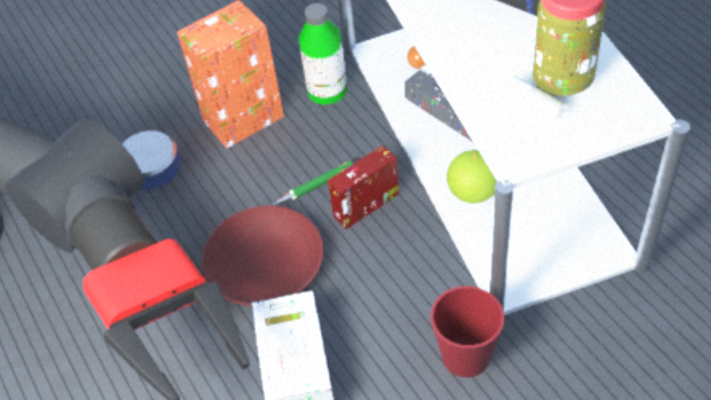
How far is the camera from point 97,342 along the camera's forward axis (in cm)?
114.6

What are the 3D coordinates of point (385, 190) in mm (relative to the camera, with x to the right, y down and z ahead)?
(38, -12, 1225)

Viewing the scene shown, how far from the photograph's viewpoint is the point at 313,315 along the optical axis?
1063 mm

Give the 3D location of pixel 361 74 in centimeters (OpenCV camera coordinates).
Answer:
(0.9, -18.3, 139.8)

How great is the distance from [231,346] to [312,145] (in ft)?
1.472

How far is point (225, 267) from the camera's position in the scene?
1.191 metres

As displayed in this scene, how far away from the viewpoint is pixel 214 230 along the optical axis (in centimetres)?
120.0

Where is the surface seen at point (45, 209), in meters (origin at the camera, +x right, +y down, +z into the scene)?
(-0.332, 0.010, 1.003)

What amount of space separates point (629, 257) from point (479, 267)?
0.178m

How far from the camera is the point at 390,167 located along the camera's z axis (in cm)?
120.0

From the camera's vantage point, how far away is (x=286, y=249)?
1.206 metres

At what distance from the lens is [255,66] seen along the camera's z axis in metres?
1.262

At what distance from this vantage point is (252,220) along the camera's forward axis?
4.002 ft

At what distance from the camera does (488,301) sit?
3.443ft
